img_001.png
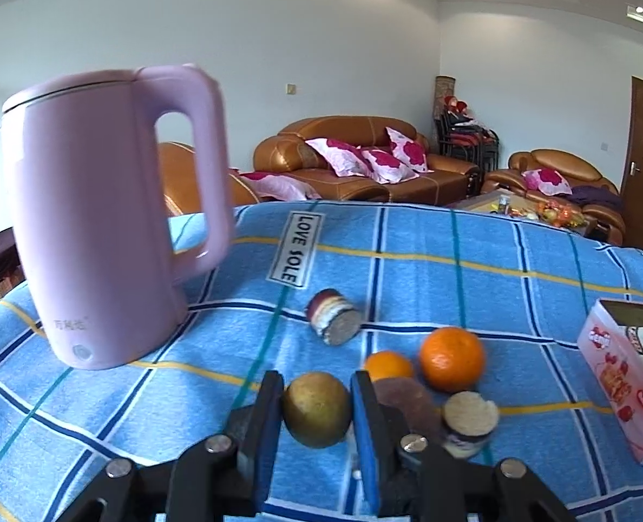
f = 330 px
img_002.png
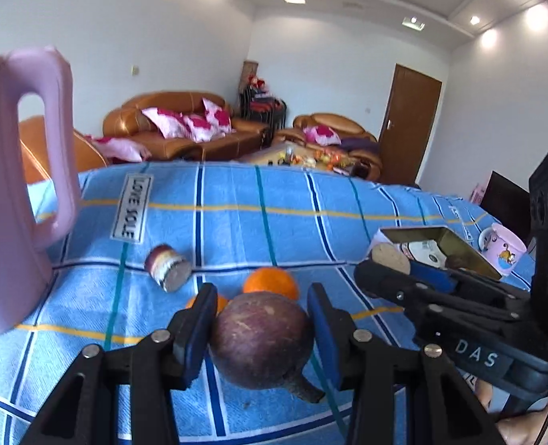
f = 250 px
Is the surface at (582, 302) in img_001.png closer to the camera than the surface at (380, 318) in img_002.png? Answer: No
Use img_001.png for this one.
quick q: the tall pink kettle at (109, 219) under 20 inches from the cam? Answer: Yes
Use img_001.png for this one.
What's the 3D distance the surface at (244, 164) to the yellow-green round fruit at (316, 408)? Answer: Approx. 97.7 inches
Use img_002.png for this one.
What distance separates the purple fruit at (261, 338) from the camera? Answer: Approx. 3.3 inches
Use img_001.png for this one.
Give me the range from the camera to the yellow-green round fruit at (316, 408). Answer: Approx. 3.8 inches
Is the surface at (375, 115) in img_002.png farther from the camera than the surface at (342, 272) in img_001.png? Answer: Yes
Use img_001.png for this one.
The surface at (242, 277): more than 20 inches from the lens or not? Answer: No
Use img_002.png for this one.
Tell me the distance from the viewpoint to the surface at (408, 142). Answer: Approx. 143.0 inches
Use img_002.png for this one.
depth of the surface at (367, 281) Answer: Approx. 5.5 inches
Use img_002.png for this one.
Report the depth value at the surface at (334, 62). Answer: Approx. 135.4 inches
